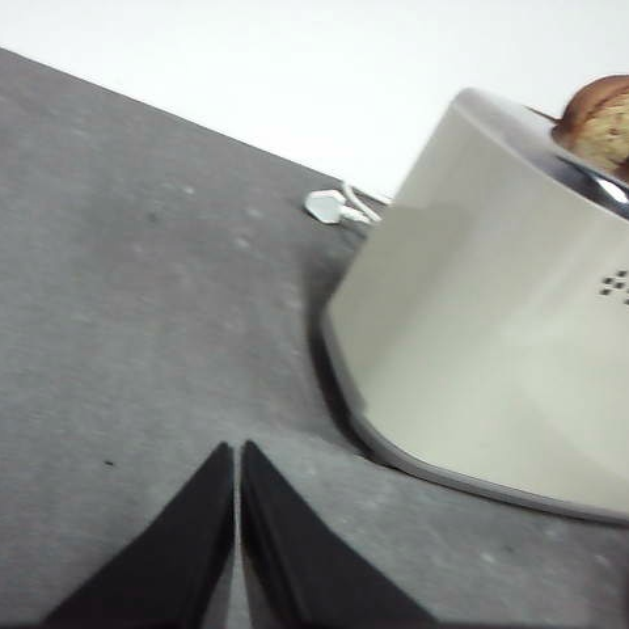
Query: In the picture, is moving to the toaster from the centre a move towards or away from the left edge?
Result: away from
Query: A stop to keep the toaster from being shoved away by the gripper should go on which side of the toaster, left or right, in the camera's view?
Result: right
